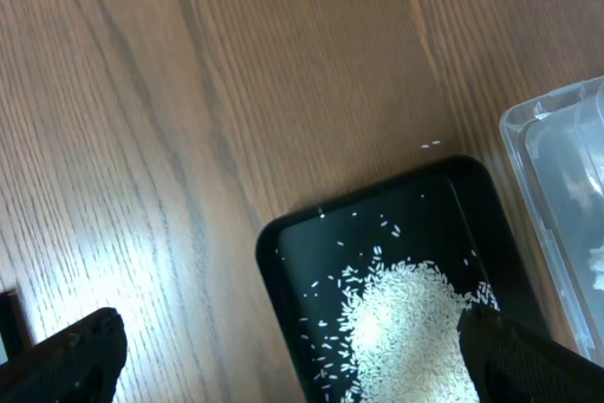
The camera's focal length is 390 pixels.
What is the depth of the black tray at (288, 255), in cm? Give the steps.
Physical span ≈ 19.2 cm
Edges: (286, 343), (521, 259)
Span in the image = √((521 − 286)² + (343 − 259)²) = 250 px
Depth = focal length × physical span / span in the image = 390 × 19.2 / 250 = 30.0 cm
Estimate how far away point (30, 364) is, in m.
0.06
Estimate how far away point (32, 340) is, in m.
0.30
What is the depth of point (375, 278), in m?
0.32
